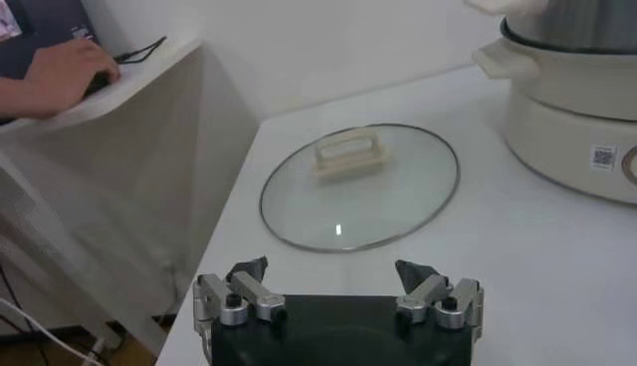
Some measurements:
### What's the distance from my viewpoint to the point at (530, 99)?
That's 33.5 cm.

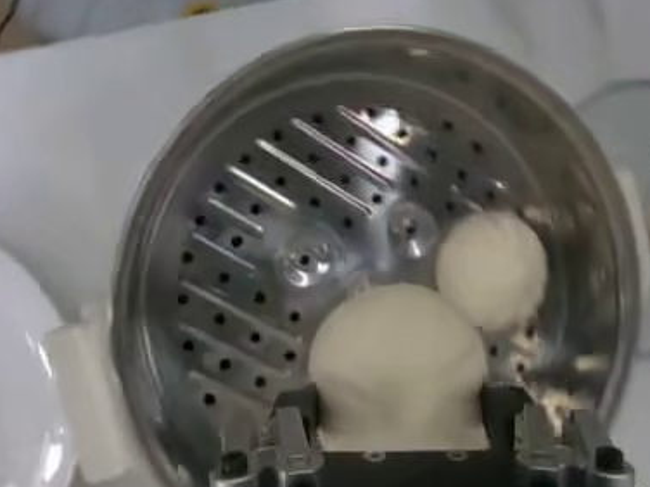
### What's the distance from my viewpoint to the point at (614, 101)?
That's 56.0 cm.

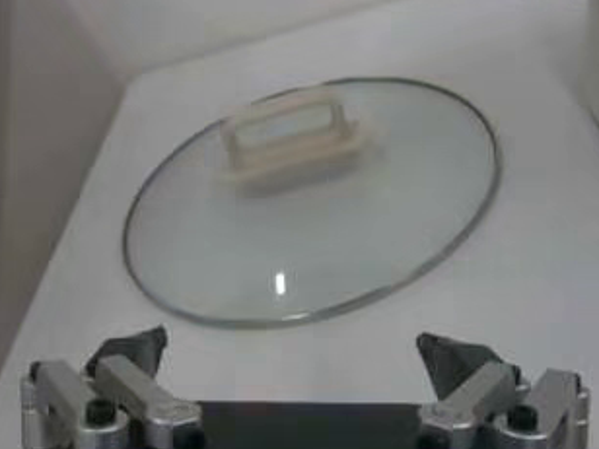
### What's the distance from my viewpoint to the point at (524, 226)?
That's 38.0 cm.

